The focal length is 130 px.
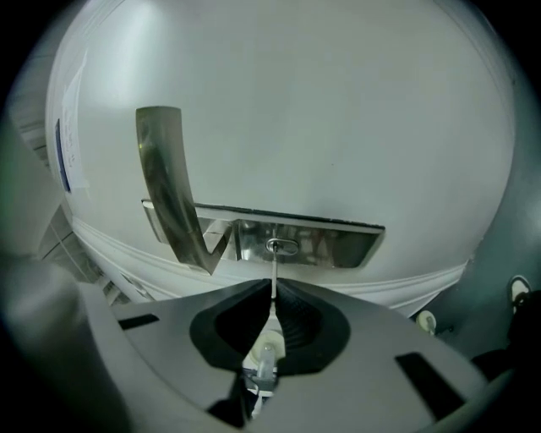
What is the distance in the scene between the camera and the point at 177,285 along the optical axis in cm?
20.9

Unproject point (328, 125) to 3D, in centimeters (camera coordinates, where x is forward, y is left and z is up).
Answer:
(8.8, -4.7, 7.5)

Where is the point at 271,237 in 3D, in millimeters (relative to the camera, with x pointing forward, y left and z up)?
(135, 1, -23)

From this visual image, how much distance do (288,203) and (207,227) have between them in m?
0.092

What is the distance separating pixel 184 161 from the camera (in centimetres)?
7.3

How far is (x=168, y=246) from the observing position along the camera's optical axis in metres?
0.179

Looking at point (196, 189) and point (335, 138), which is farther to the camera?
point (196, 189)

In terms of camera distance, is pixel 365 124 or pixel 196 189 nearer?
pixel 365 124

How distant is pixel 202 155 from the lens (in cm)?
10.7

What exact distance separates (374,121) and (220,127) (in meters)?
0.138

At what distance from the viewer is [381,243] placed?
0.143 m

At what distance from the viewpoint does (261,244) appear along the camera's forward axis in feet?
0.464

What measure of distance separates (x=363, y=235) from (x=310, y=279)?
0.109 metres

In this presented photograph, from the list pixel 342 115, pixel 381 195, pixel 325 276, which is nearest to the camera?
pixel 342 115

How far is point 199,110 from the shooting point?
0.284 ft

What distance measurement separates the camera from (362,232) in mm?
121

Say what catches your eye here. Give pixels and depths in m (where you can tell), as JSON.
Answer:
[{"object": "lever handle", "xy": [173, 190], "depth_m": 0.062}, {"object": "lock", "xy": [283, 247], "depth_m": 0.141}, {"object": "thin key", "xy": [274, 269]}, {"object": "door", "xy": [355, 118], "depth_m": 0.082}]

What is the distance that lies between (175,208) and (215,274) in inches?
6.79
